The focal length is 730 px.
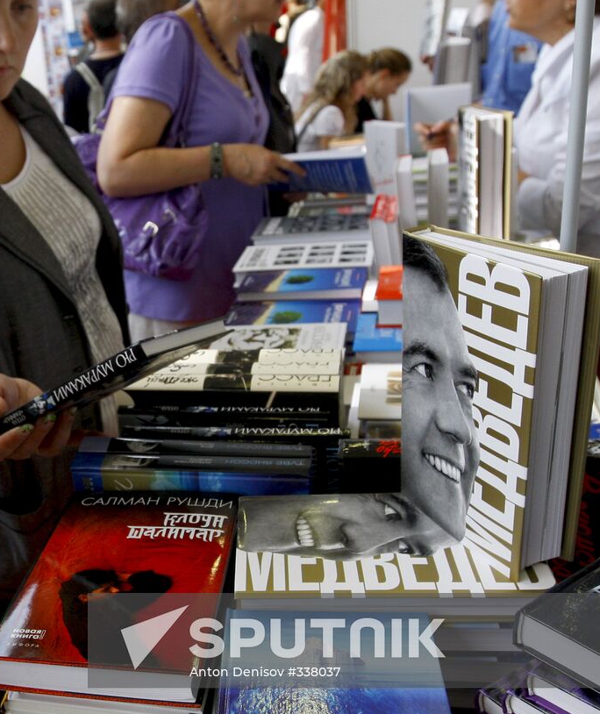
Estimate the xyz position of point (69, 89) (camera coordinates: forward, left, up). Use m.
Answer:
(3.81, 1.23, 1.42)

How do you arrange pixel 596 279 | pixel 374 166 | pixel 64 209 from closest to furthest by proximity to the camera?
pixel 596 279 < pixel 64 209 < pixel 374 166

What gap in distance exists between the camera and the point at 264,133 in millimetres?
2202

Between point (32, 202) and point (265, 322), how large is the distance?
19.4 inches

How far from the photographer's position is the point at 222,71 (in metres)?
1.97

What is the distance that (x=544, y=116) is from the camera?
1.94 m

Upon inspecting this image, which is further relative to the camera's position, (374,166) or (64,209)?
(374,166)

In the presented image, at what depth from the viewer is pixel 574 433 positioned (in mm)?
676

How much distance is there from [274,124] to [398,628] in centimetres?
206

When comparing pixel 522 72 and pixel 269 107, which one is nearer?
pixel 269 107

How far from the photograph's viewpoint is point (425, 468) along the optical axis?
0.79 metres

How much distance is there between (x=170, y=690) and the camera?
24.1 inches

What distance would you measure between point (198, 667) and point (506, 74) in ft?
11.9

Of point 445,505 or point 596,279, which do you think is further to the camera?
point 445,505

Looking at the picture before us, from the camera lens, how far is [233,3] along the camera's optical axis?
1.94m

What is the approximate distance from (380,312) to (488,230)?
304 millimetres

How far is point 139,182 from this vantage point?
1.84 m

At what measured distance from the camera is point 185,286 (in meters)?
2.05

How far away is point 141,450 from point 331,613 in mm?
300

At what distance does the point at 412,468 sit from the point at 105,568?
339 mm

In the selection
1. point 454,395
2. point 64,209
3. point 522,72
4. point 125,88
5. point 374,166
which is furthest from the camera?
point 522,72

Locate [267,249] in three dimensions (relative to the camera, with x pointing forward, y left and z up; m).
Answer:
(1.90, 0.08, 0.28)

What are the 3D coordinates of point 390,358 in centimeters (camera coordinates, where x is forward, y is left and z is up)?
(132, -16, 0)
